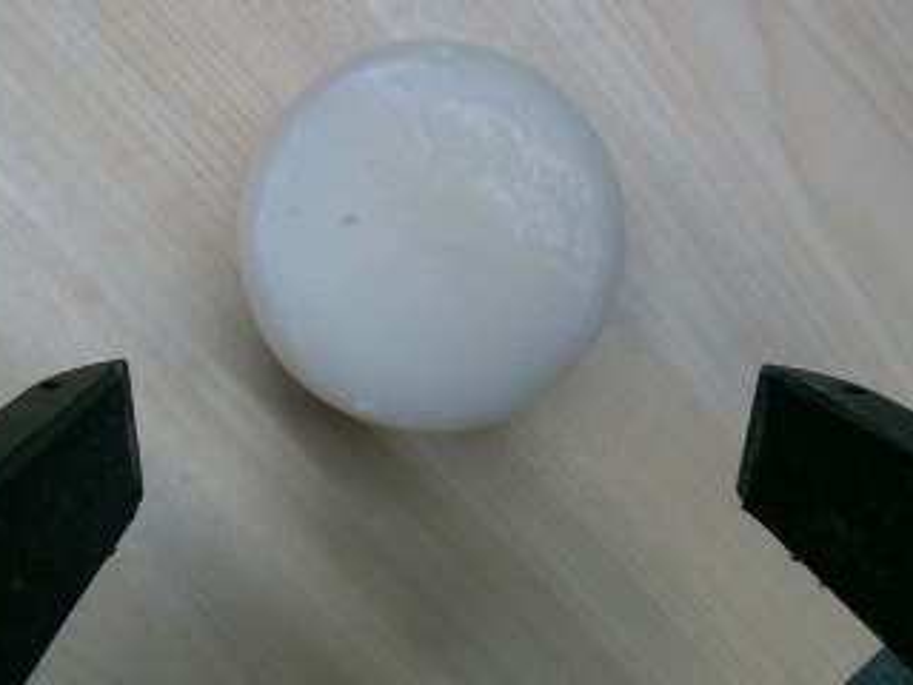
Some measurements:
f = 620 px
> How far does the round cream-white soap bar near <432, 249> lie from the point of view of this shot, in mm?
approx. 98 mm
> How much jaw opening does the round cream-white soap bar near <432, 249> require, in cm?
approx. 6.1 cm
